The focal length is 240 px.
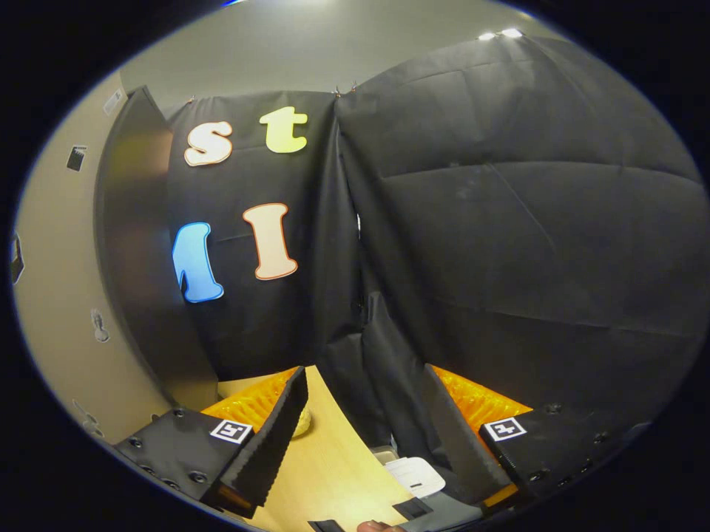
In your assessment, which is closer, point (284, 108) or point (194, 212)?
point (194, 212)

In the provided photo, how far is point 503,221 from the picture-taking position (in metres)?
0.444

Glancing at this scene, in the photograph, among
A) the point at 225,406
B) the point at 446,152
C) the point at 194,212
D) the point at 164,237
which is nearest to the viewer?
the point at 225,406

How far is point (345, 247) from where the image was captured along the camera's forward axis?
930 millimetres

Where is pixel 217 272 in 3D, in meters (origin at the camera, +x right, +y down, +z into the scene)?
(-0.496, 0.023, 0.751)

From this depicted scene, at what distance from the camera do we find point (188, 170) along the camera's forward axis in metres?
0.647

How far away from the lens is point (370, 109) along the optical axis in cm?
72.5

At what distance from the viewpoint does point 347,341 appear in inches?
38.20

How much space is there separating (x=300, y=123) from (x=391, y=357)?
1.195 meters

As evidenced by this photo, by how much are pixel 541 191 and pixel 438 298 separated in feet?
1.402

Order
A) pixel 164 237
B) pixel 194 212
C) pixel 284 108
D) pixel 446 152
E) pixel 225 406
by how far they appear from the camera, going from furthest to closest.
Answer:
pixel 284 108
pixel 194 212
pixel 446 152
pixel 164 237
pixel 225 406

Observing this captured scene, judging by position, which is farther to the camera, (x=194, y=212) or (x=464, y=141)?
(x=194, y=212)

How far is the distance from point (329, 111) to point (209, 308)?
1090mm

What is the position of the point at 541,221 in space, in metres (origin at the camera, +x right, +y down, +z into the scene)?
(0.381, -0.108, 0.371)

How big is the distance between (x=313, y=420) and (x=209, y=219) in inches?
32.57

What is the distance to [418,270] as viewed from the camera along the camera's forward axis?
2.281 ft

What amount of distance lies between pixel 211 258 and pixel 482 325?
2.904 ft

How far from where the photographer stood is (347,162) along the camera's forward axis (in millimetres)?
884

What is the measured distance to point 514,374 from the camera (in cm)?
43.9

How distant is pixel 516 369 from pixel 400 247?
1.767ft

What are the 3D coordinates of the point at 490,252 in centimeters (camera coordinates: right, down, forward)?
(31.1, -3.7, 48.1)

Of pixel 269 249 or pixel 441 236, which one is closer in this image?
pixel 441 236

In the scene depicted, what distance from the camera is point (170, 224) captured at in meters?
0.636
